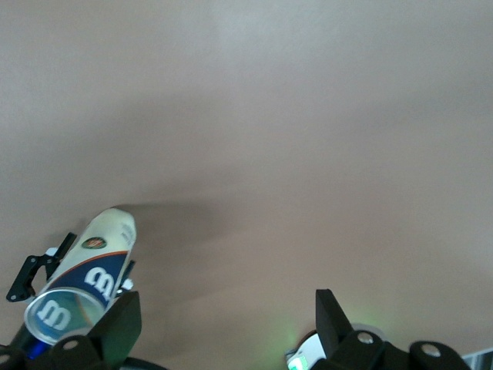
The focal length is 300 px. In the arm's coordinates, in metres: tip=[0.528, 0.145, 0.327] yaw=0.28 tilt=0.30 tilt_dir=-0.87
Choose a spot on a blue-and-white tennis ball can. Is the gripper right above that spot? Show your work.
Blue-and-white tennis ball can: at (78, 294)
Spot straight below the gripper: (212, 145)
Error right in the picture ≈ -0.171 m
Error up in the picture ≈ -0.131 m
Picture right, in the arm's axes = (cos(yaw), sin(yaw)) = (cos(0.28), sin(0.28)) = (0.961, 0.276)
Picture up, in the arm's axes = (-sin(yaw), cos(yaw)) = (-0.276, 0.961)
Move = error right · picture right + error up · picture up = -0.171 · (0.961, 0.276) + (-0.131) · (-0.276, 0.961) = (-0.128, -0.173) m
Target = tip + move = (0.528, 0.145) + (-0.128, -0.173) = (0.400, -0.028) m
Length of the move = √((-0.128)² + (-0.173)²) = 0.215 m
Lined up (within 0.02 m)? 0.215 ≥ 0.02, so no
